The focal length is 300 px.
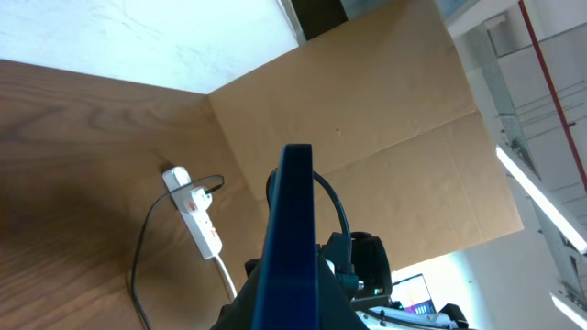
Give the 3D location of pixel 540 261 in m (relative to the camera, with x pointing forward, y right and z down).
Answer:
(3.268, 2.715, 1.070)

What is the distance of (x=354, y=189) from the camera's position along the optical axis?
38.67 inches

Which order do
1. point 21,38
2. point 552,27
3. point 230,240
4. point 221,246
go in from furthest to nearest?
1. point 552,27
2. point 230,240
3. point 221,246
4. point 21,38

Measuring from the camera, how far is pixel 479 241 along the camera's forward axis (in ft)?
3.10

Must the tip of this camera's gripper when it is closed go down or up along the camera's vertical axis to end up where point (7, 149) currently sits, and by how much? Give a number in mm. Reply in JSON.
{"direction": "up", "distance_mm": 52}

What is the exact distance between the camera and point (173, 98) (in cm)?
80.8

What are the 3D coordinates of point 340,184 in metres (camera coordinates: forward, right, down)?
(0.988, 0.149, 0.064)

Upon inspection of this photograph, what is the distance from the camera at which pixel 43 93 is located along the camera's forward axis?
43.2 cm

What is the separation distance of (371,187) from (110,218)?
0.74 meters

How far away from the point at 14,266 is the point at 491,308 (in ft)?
14.11

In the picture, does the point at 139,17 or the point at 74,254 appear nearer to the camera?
the point at 74,254

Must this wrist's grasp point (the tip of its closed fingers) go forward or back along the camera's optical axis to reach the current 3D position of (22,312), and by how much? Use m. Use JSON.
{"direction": "forward", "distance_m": 0.211}

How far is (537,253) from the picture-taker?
3.26 meters

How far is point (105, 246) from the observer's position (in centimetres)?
42.7

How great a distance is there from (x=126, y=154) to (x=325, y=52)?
2.113 feet

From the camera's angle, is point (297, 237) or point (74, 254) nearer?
point (297, 237)

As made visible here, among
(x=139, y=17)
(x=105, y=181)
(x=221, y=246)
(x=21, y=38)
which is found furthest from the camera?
(x=221, y=246)

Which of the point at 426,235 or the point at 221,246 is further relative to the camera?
the point at 426,235

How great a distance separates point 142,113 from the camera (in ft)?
2.12

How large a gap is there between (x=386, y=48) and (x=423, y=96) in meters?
0.18

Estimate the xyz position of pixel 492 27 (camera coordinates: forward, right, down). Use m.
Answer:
(2.799, 1.864, -1.314)

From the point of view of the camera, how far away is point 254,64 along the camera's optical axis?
0.93 meters

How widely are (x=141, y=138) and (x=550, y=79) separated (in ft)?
10.60

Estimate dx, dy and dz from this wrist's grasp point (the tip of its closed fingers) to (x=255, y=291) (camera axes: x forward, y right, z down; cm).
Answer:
(-2.8, -0.8, -0.5)

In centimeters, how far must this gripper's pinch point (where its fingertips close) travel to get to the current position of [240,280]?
72.0

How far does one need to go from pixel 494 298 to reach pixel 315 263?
4.30 meters

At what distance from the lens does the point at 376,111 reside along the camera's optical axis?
0.93 meters
